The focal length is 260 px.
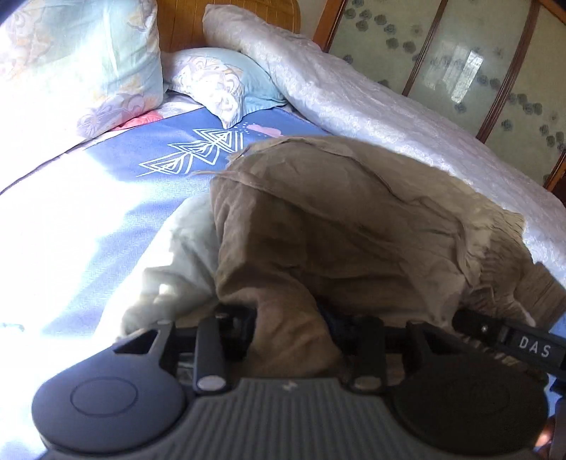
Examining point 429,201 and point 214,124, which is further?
point 214,124

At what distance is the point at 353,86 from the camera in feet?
2.74

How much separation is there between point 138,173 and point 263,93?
42.5 cm

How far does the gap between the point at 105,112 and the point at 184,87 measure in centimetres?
23.0

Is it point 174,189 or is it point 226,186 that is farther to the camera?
point 174,189

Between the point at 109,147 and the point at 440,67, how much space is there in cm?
201.6

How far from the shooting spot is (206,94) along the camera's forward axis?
0.46 m

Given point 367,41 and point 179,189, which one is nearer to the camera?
point 179,189

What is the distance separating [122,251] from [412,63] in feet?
6.73

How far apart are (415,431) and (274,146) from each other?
140 mm

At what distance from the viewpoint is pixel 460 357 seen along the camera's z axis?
0.06 metres

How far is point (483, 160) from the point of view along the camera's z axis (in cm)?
72.3

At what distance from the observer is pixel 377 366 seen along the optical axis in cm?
6.6

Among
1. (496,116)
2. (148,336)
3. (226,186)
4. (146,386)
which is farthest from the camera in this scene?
(496,116)

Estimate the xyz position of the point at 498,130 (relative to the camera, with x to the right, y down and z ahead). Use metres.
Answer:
(1.522, -0.829, 1.341)

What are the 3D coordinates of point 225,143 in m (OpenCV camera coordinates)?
(-0.103, -0.161, 0.394)

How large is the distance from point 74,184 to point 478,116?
2161mm

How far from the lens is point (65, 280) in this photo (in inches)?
6.40

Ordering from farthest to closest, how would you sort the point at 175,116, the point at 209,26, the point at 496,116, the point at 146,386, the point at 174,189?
the point at 496,116 > the point at 209,26 > the point at 175,116 > the point at 174,189 > the point at 146,386

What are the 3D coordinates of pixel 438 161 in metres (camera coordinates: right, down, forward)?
(0.327, -0.182, 0.493)

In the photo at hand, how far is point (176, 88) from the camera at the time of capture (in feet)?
1.60

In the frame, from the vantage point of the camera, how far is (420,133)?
624 millimetres

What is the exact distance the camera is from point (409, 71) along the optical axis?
1.46 metres
